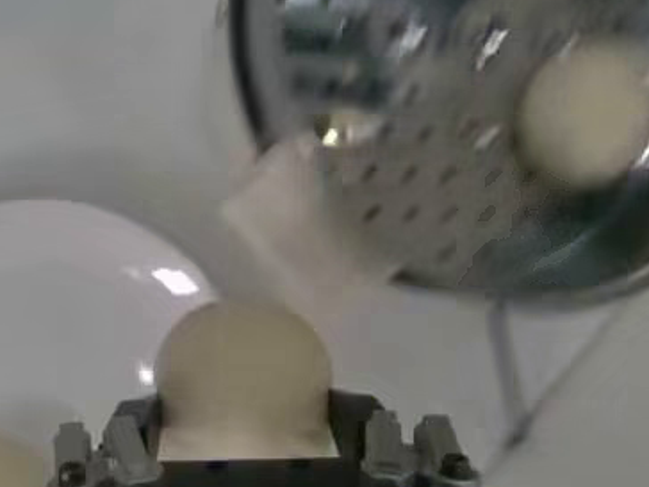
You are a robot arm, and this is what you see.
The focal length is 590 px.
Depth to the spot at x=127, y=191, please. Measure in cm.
44.2 cm
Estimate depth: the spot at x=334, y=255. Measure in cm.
28.8 cm
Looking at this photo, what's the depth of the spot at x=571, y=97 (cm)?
36.4 cm
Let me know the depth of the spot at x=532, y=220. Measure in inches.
15.0 in
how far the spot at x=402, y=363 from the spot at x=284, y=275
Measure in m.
0.272 m
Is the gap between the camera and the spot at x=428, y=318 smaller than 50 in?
Yes
